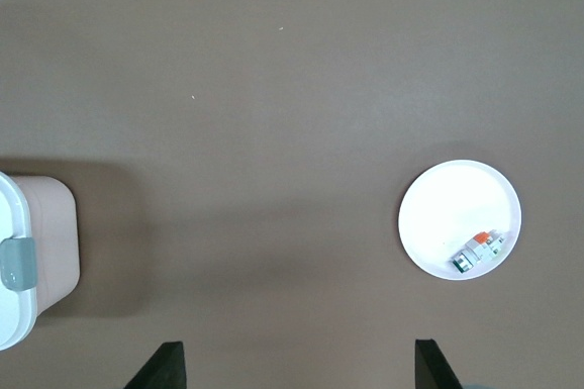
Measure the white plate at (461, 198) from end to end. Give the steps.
Actual size ~ 18.4 cm
Edge pixels: (399, 219), (520, 219)
Apparent size = 520 - 399 = 121 px
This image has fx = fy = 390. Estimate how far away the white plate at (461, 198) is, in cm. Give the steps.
Depth = focal length * actual size / apparent size = 390 * 18.4 / 121 = 59.3 cm
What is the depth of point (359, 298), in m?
0.630
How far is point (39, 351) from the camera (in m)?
0.659
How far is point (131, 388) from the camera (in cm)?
11.6
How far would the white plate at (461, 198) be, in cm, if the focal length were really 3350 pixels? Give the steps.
Depth = focal length * actual size / apparent size = 3350 * 18.4 / 121 = 509.4 cm
